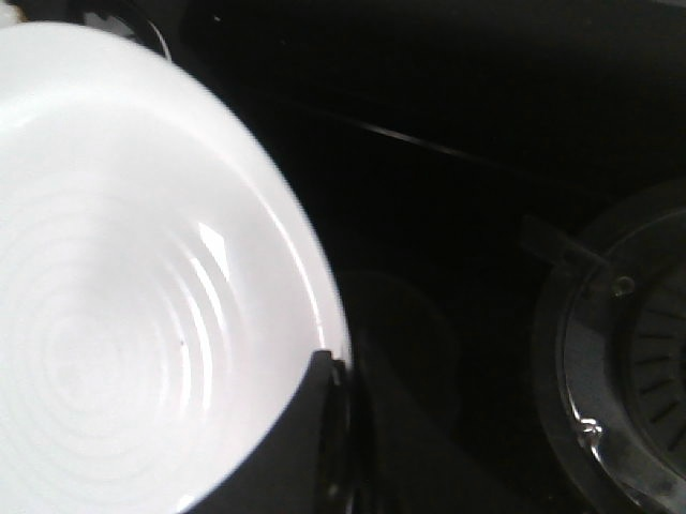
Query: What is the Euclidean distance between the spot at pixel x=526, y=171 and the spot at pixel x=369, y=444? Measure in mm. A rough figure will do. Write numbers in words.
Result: Two hundred nineteen millimetres
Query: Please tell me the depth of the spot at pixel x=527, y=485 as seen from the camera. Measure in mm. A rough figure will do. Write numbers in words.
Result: Two hundred forty-one millimetres
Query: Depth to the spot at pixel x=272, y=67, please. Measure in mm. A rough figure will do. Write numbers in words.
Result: Three hundred thirty-three millimetres
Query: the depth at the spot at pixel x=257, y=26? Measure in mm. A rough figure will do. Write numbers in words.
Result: Three hundred forty-three millimetres
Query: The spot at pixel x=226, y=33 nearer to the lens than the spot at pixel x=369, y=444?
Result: No
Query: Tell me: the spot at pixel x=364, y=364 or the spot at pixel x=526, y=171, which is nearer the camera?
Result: The spot at pixel x=364, y=364
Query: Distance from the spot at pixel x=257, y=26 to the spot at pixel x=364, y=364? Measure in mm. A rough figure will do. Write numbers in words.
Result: Two hundred ninety-nine millimetres
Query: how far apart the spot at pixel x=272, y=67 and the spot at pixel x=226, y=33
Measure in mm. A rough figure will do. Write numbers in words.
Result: Forty-six millimetres
